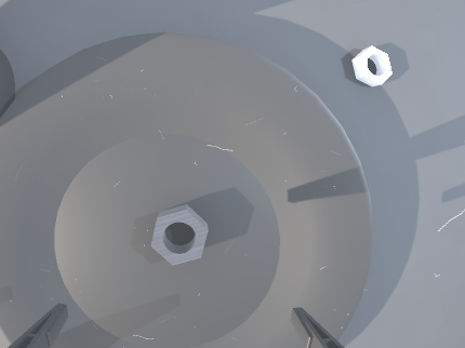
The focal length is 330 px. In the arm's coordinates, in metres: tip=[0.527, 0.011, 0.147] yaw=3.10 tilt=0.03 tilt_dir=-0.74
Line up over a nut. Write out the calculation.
Nut: pixel (175, 250)
Spot straight below the gripper: (183, 263)
Gap right in the image ≈ -0.003 m
Gap up in the image ≈ 0.010 m
Image right, in the arm's axes = (cos(yaw), sin(yaw)) = (cos(3.10), sin(3.10)) = (-0.999, 0.042)
Image up, in the arm's axes = (-sin(yaw), cos(yaw)) = (-0.042, -0.999)
Move = gap right × image right + gap up × image up = -0.003 × (-0.999, 0.042) + 0.010 × (-0.042, -0.999) = (0.003, -0.010) m
New position = tip + move = (0.527, 0.011) + (0.003, -0.010) = (0.530, 0.001) m
Length of the move = √(0.003² + (-0.010)²) = 0.010 m
Lined up before the move (within 0.02 m)? 0.010 < 0.02, so yes
